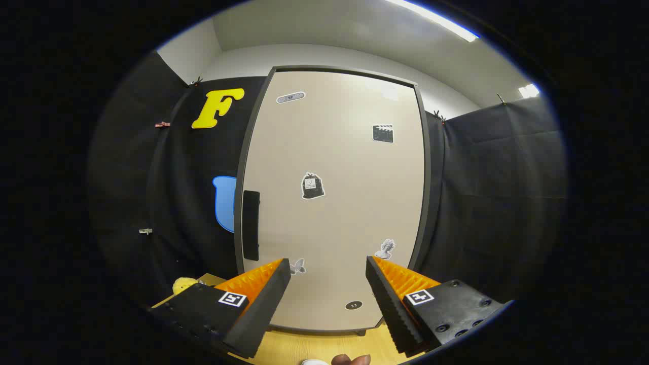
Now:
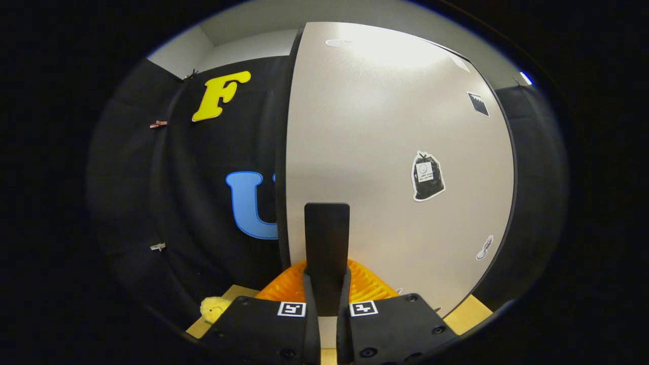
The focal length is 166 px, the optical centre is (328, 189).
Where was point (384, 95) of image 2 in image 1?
[295, 138]
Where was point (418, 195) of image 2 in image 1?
[304, 196]
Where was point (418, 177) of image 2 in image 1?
[305, 186]
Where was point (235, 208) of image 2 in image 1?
[217, 206]
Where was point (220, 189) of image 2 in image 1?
[207, 188]
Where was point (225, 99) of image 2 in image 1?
[220, 113]
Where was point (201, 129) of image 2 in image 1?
[198, 135]
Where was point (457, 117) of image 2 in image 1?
[350, 147]
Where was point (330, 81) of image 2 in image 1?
[268, 129]
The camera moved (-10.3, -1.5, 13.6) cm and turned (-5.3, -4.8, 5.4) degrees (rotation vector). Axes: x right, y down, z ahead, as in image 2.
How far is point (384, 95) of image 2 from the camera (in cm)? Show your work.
Match in image 1: (295, 138)
Lens distortion: too large to triangulate
Estimated depth: about 13.9 cm
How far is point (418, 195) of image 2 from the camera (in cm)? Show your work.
Match in image 1: (304, 196)
Lens distortion: too large to triangulate
Estimated depth: about 14.6 cm
